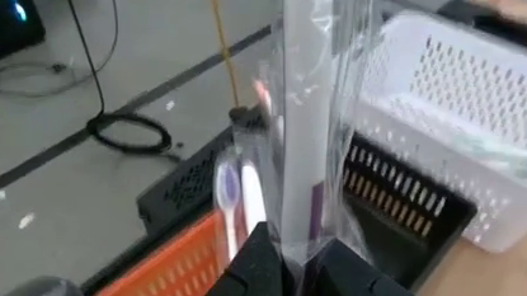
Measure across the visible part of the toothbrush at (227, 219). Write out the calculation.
True span ≈ 5.8 cm
Edge pixels: (227, 161), (227, 253)
Span in pixels = 253 - 161 = 92 px
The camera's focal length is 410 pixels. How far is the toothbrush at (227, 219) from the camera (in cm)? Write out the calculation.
Distance from the camera = focal length * true span / span in pixels = 410 * 5.8 / 92 = 25.8 cm
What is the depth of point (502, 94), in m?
0.367
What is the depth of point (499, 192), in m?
0.264
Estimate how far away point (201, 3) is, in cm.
240.9
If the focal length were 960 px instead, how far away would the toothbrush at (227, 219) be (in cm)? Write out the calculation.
Distance from the camera = focal length * true span / span in pixels = 960 * 5.8 / 92 = 60.5 cm
